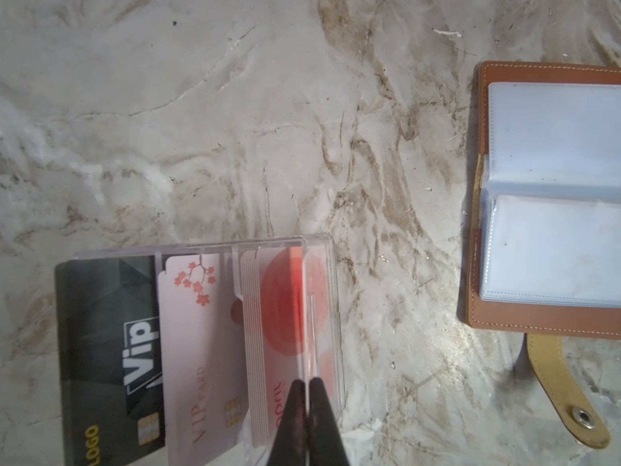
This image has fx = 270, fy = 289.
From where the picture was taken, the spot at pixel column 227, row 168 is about 17.7 centimetres away.
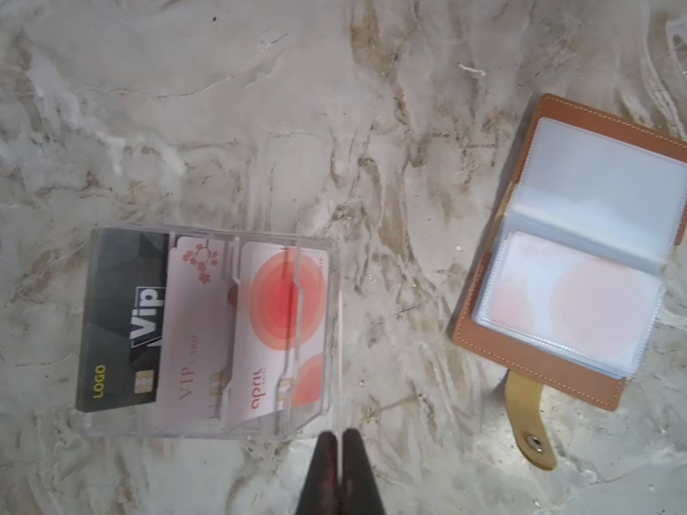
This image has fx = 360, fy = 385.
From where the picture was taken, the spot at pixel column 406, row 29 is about 23.8 centimetres away.
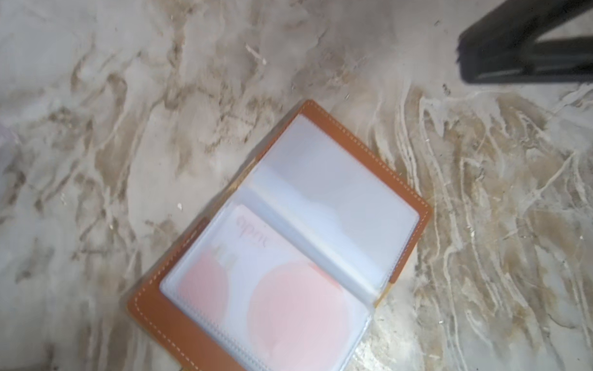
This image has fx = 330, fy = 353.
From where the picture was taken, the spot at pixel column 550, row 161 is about 27.7 centimetres away.
